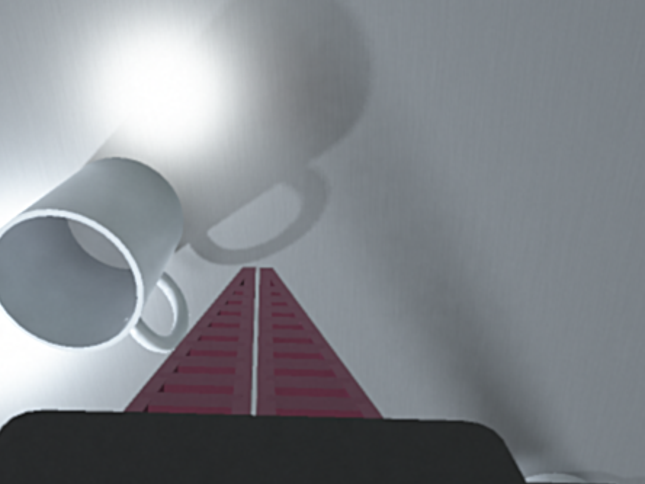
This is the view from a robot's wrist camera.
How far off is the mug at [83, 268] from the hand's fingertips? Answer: 22.6 centimeters
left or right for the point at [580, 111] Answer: right
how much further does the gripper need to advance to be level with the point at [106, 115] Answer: 19.1 centimeters
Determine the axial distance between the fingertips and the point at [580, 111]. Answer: 17.2 centimeters
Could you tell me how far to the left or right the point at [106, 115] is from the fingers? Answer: left 9.9 centimeters
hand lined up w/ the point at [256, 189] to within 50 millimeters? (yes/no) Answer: yes
